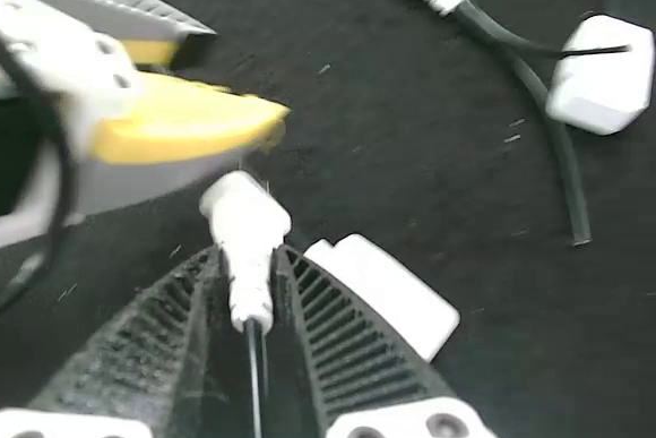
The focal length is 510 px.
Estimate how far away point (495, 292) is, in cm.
20.3
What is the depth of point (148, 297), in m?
0.105
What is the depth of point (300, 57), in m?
0.243
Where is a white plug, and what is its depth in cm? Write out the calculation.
Position in the image: (600, 92)
Opposite edges: (588, 129), (623, 21)
Span in the image = √((623 − 588)² + (129 − 21)²) = 114 px
Physical span ≈ 5.1 cm
Depth = focal length × physical span ÷ span in the image = 510 × 5.1 ÷ 114 = 22.8 cm
